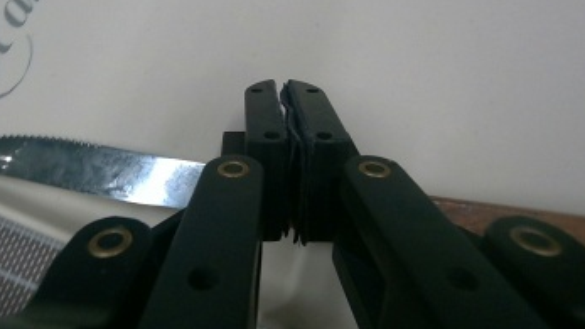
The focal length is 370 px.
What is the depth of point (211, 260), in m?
0.054
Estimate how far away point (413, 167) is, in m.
0.105
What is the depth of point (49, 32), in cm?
13.2
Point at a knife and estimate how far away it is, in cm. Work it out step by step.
Position in the image: (123, 174)
Opposite edges: (66, 187), (74, 142)
Size in pixels = sqrt((74 - 66)^2 + (187 - 142)^2) = 46 px
Physical size: about 1.4 cm
Distance from the camera = focal length * physical size / size in pixels = 370 * 1.4 / 46 = 11.3 cm
